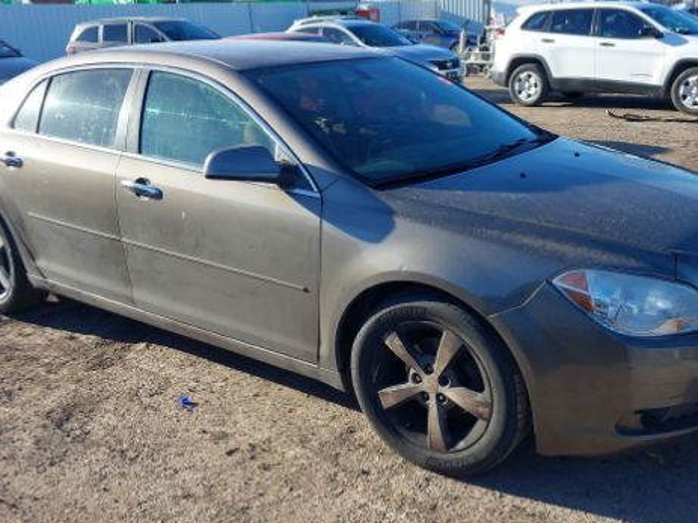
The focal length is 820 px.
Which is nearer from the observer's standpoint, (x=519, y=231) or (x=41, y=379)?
(x=519, y=231)

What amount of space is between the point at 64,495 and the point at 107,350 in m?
1.43

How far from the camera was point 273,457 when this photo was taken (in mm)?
3483

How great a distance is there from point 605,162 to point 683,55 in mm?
9572

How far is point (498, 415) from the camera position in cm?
301

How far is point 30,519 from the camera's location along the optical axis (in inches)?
124

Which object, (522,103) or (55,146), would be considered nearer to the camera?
(55,146)

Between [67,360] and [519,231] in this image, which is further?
[67,360]

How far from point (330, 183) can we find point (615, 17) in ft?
37.2

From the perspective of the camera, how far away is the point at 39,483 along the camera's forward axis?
11.1ft

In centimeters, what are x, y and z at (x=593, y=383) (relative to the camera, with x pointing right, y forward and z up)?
(85, 283, -42)

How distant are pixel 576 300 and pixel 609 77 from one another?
11389 millimetres

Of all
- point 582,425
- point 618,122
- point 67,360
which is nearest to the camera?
point 582,425

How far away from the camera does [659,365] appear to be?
2.77m

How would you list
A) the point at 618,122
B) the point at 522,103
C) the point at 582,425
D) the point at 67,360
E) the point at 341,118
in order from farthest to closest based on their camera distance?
the point at 522,103
the point at 618,122
the point at 67,360
the point at 341,118
the point at 582,425

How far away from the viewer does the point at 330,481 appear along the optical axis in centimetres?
328

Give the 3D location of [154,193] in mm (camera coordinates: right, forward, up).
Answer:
(-917, 3880, 321)

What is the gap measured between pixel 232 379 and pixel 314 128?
1.41 m

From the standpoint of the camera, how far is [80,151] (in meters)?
4.27

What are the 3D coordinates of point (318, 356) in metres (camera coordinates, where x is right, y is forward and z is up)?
(-0.13, 3.52, -0.41)

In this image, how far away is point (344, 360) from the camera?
347 cm

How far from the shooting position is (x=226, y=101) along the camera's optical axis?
375 centimetres

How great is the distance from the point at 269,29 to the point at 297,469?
31384 millimetres
